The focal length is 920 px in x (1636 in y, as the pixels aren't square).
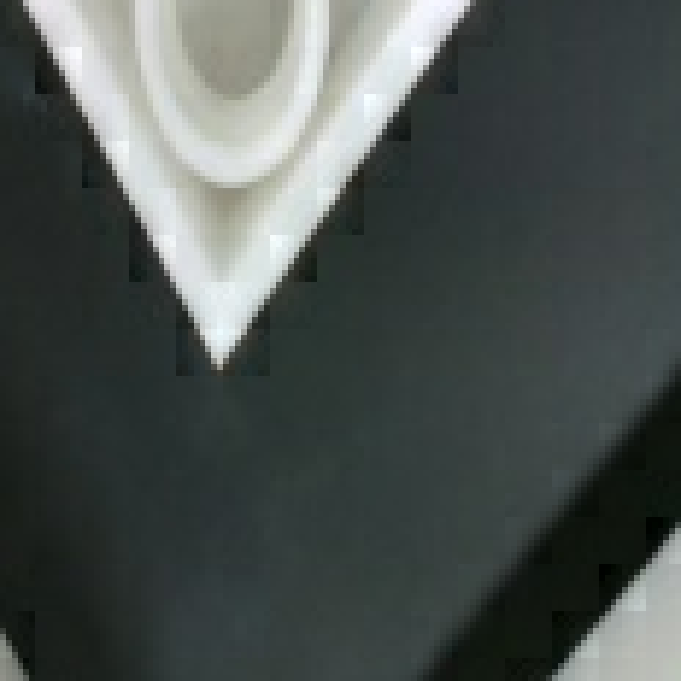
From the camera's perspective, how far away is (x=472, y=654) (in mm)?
211

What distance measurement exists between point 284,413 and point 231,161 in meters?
0.05

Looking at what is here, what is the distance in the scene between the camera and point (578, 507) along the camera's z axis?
8.11 inches

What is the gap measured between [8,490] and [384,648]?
84mm

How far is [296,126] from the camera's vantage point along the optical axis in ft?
0.51

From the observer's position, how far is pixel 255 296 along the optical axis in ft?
0.51

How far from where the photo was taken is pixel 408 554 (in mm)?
205

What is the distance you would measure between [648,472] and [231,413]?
0.295 feet

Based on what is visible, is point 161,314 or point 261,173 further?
point 161,314

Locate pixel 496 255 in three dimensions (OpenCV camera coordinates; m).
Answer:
(0.032, -0.010, 0.193)

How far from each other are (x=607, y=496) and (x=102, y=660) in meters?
0.11

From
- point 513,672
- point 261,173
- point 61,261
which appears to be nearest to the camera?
point 261,173

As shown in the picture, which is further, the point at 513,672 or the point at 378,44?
the point at 513,672

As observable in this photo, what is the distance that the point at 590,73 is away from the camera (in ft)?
0.62

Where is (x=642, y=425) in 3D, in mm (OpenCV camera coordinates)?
(64, 10, 204)

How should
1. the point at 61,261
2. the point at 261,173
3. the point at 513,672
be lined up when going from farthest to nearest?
the point at 513,672, the point at 61,261, the point at 261,173

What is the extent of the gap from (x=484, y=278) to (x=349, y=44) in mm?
41

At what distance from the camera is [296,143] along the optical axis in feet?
0.53

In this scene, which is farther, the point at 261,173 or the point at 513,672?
the point at 513,672

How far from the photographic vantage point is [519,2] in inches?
7.23

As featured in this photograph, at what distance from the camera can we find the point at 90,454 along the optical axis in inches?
7.61

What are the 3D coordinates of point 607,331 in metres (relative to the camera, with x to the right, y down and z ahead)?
(0.056, -0.001, 0.199)
